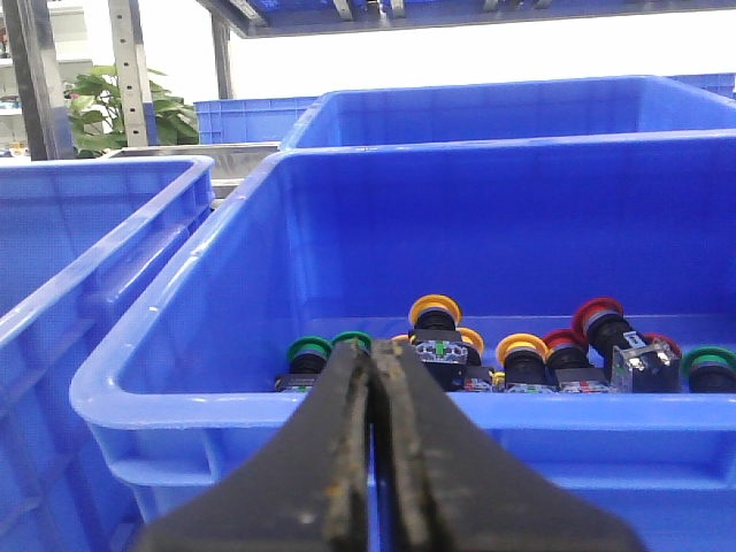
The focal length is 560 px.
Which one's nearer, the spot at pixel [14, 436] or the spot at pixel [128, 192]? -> The spot at pixel [14, 436]
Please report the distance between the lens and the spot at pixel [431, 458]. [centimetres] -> About 7.2 cm
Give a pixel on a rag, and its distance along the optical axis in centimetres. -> There isn't a rag in this view.
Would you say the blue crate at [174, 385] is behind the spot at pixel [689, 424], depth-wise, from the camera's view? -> Yes
